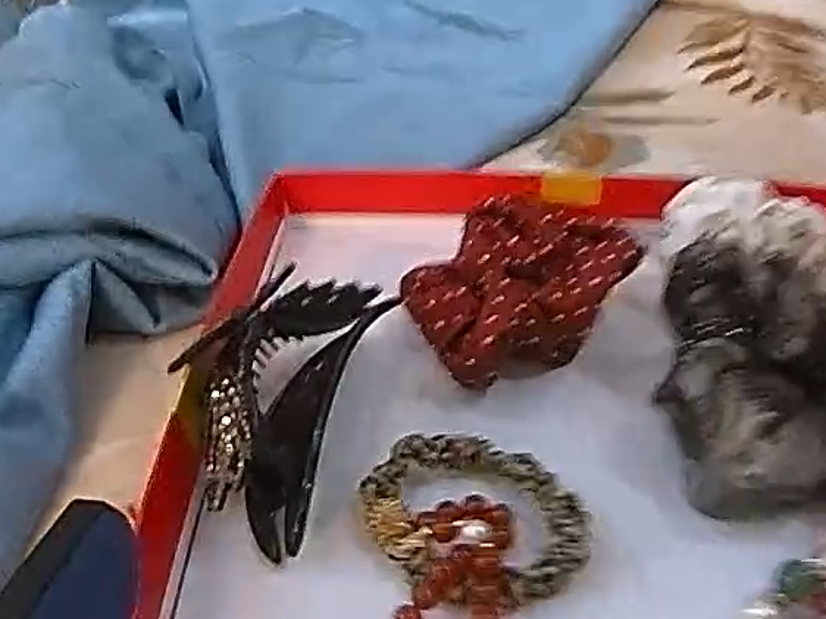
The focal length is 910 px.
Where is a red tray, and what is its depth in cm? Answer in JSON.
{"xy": [178, 471], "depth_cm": 24.8}
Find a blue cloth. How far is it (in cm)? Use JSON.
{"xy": [50, 208], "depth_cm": 31.1}
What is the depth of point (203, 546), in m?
0.24
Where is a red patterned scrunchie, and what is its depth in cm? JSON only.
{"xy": [519, 288], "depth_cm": 29.4}
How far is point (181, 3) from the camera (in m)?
0.63
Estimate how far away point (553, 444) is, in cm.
28.3
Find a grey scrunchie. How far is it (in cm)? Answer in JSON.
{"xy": [776, 384], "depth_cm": 25.7}
